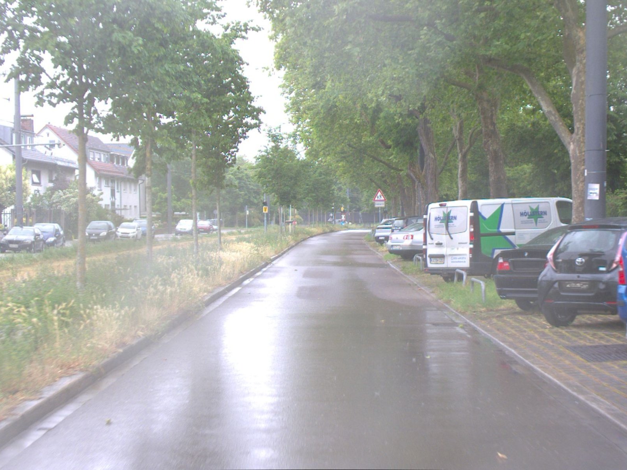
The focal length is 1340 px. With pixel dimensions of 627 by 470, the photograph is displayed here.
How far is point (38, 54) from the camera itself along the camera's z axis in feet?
54.1

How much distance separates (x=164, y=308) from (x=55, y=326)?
4983 mm

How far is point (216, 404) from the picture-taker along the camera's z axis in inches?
423

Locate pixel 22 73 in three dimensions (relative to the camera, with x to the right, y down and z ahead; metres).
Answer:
(-3.72, -2.06, 17.20)

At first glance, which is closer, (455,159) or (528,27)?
(528,27)

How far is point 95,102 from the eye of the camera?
1720cm

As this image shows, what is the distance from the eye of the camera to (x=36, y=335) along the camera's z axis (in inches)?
509

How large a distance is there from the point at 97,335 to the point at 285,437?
4.99 m

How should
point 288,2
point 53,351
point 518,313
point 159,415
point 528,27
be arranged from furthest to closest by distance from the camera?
point 288,2
point 528,27
point 518,313
point 53,351
point 159,415

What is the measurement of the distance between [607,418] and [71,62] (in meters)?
8.43

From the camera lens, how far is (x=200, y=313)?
66.2 feet

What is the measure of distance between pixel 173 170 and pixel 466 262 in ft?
28.4

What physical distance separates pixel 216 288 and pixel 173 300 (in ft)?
18.2

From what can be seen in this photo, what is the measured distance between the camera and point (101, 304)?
15.3 m

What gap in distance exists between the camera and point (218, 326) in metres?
18.8

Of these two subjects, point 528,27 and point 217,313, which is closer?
point 217,313

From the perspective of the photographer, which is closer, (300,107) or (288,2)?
(288,2)

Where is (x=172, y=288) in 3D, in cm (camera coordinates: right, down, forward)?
(-204, 77, 1950)

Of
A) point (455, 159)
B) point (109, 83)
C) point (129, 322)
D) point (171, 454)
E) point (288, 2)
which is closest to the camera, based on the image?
point (171, 454)

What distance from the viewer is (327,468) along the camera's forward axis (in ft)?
26.9

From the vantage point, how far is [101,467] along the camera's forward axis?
814 cm

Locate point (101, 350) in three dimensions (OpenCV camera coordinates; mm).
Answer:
(-2016, 1090, 12780)

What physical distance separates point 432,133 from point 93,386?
54.7 metres
